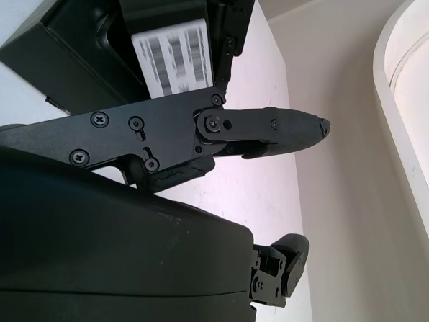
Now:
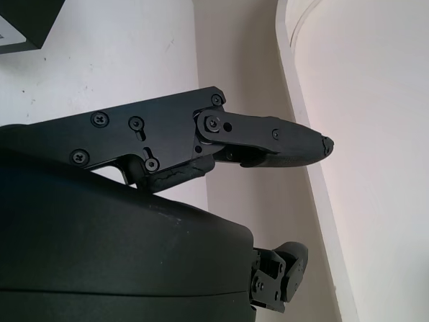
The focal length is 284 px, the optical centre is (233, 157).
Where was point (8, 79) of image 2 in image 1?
hidden
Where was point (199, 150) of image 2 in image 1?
on the gripper
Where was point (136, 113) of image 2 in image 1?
on the gripper
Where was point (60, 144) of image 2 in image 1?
on the gripper
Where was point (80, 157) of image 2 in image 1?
on the gripper
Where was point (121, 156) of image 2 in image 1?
on the gripper
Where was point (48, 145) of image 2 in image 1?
on the gripper
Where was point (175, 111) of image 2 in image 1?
on the gripper
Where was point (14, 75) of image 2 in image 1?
hidden
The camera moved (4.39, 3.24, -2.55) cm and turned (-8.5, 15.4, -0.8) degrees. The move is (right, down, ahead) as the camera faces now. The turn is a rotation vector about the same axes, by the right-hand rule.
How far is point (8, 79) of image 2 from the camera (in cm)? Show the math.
Same point in image 1: hidden, so can't triangulate
Estimated depth ≈ 22.8 cm
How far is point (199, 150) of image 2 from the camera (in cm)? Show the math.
Same point in image 1: it moves with the camera, so can't triangulate
Estimated depth ≈ 8.6 cm
